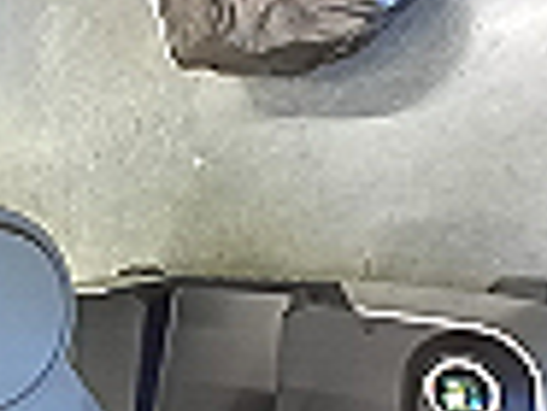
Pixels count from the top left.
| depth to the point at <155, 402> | 63.6 centimetres |
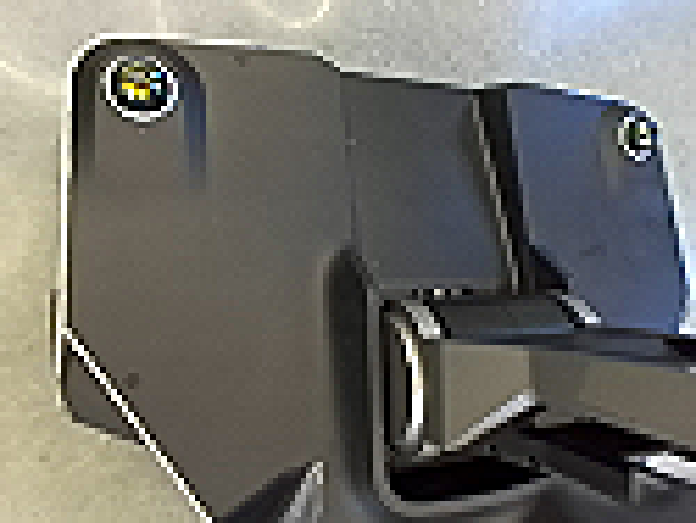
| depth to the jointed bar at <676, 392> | 22.4 centimetres |
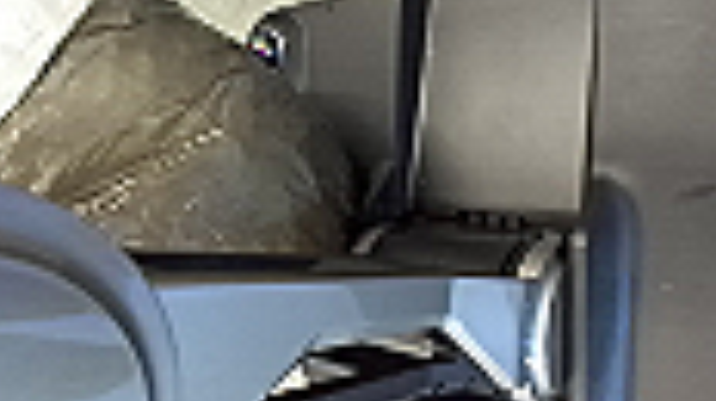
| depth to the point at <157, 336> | 16.6 centimetres |
